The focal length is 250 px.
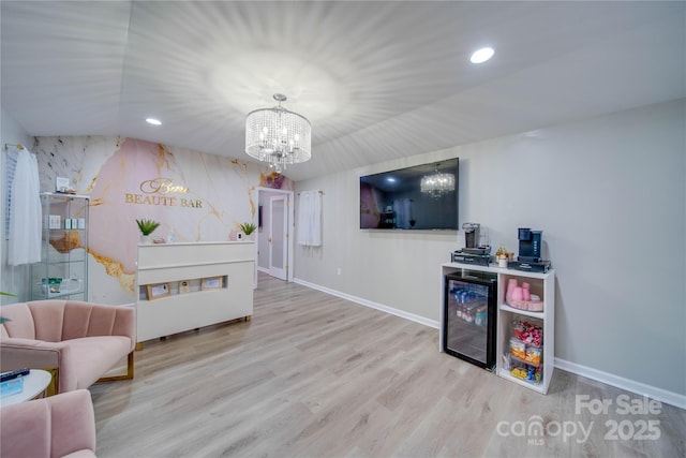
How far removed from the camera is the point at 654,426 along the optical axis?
1722 millimetres

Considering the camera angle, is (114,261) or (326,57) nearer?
(326,57)

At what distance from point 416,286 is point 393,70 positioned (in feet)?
8.89

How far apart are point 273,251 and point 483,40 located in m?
5.94

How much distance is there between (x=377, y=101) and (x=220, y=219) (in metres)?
3.57

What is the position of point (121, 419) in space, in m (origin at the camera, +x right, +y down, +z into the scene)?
(-1.52, 1.31, 1.69)

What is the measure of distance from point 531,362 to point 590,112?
228 centimetres

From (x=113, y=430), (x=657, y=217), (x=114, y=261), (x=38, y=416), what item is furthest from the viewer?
(x=114, y=261)

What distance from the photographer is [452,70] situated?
191cm

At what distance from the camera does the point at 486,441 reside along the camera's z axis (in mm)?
1584

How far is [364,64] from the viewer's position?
187 cm

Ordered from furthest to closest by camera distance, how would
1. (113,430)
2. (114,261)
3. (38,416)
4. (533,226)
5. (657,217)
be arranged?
1. (114,261)
2. (533,226)
3. (657,217)
4. (113,430)
5. (38,416)

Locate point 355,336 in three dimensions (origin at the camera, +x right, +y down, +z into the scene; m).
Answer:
(0.15, 1.33, 3.04)

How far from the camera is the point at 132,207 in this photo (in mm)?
3691

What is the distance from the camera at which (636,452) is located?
1534 millimetres

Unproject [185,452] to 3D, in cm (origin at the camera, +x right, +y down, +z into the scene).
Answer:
(-94, 133, 147)

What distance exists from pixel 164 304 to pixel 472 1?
3740mm

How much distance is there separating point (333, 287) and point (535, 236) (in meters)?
3.36

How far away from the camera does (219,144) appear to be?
3840 mm

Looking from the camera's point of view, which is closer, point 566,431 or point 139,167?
point 566,431

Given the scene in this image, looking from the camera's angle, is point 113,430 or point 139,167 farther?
point 139,167

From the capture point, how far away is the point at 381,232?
4027 millimetres

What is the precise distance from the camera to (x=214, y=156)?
4.48 metres
